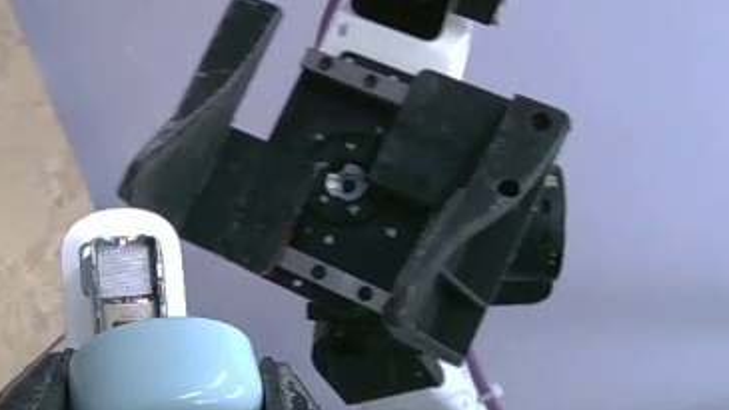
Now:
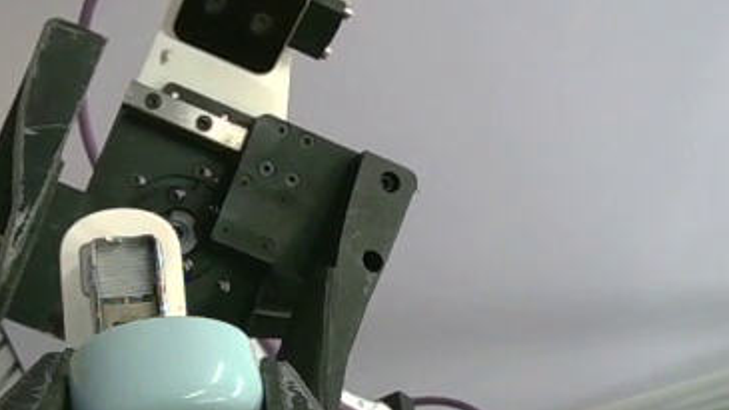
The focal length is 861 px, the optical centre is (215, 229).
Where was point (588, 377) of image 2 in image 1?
out of view
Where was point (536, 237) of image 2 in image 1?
[720, 213]
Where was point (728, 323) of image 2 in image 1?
out of view
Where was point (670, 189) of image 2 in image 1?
out of view
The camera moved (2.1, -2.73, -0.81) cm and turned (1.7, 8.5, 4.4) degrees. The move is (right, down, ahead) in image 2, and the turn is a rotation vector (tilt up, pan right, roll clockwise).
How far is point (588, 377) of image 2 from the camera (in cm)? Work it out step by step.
In image 1: out of view, so can't triangulate
Depth by eye ~ 84.1 cm
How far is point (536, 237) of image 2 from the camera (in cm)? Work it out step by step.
In image 1: (720, 213)
Lens distortion: small
With the camera's turn undone = (720, 213) rotated by (-1.7, -8.5, -4.4) degrees = (559, 208)
Parallax in y = 208 - 237 = -29 px
Pixels from centre = 208 - 229 = -21 px
Depth = (focal length * move down - pixels from centre * move ahead) / parallax = (861 * (-2.73) - (-21) * (-0.81)) / (-29) = (-2350.53 - 17.01) / (-29) = -2367.54 / (-29) = 81.6 cm
